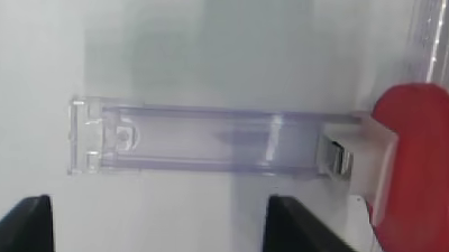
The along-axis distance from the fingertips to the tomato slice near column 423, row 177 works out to 88 mm.
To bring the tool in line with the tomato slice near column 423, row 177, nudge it right.
